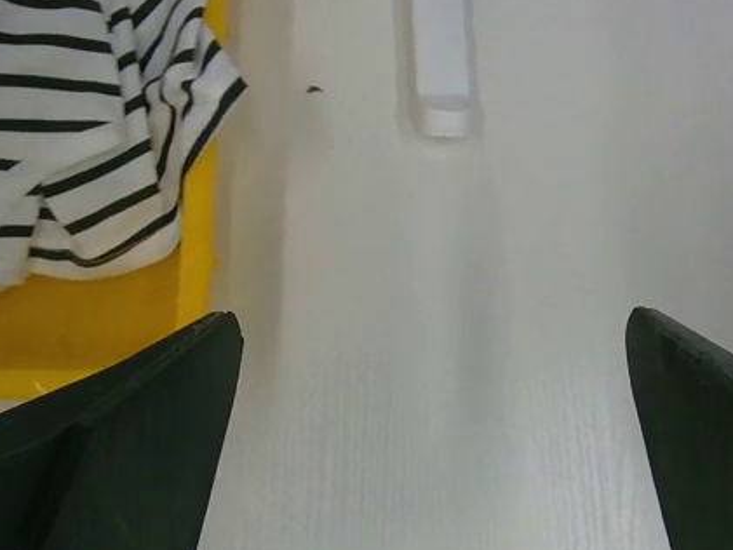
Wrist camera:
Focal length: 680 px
If you stretched a string from point [509, 427] straight to point [28, 232], how long would it be?
A. 15 inches B. 9 inches C. 22 inches D. 6 inches
B
Depth reading at point [169, 369]?
A. 5 inches B. 8 inches
A
Along the viewing direction, how far away is point [317, 348]?
A. 59 inches B. 14 inches C. 28 inches D. 124 inches
B
